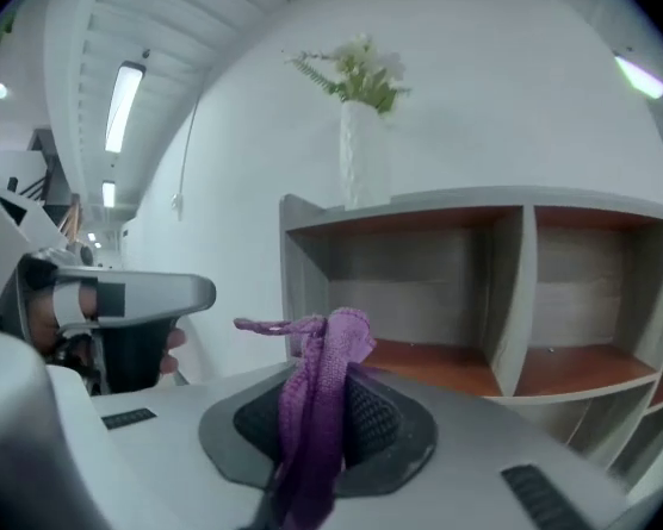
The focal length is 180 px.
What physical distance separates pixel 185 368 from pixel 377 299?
1.441m

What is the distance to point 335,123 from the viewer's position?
36.3 centimetres

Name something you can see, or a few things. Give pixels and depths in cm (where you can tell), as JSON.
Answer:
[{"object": "cloth", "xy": [315, 415], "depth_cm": 7.8}, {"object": "shelf", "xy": [514, 287]}]

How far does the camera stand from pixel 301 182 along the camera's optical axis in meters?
0.414

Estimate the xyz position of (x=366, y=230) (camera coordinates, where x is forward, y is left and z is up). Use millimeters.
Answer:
(296, -59, 58)

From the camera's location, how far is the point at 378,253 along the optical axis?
331 mm

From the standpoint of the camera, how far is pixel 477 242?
252 millimetres

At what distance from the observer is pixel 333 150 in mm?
370

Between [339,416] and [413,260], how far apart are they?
0.279 m

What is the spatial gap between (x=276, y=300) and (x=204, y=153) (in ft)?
2.728

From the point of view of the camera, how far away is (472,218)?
0.196 m

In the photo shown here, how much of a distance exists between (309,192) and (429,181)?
0.255m

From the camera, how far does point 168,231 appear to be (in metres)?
0.957

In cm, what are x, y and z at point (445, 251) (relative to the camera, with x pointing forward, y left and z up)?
(27.7, -19.2, 2.3)

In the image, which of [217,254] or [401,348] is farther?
[217,254]

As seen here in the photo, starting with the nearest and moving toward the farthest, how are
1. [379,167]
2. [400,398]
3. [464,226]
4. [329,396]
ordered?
[400,398] < [329,396] < [379,167] < [464,226]

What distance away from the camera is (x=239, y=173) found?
1.764ft

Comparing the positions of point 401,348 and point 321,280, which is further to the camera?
point 321,280
